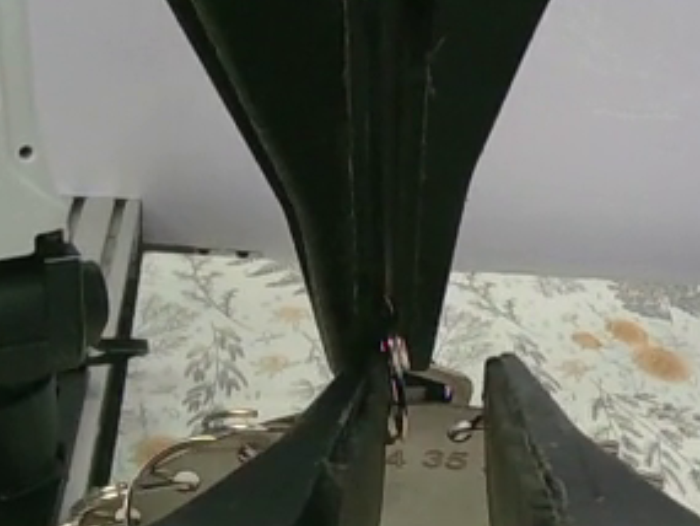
| pixel [553, 298] vs pixel [352, 399] farther | Pixel [553, 298]. |
| sensor-to-pixel [556, 296] distance | 720 millimeters. |
| pixel [674, 197] depth value | 803 millimeters. |
| pixel [556, 296] to pixel [553, 298] straight line | 5 millimeters. |
| pixel [416, 146] observed depth | 117 millimeters. |
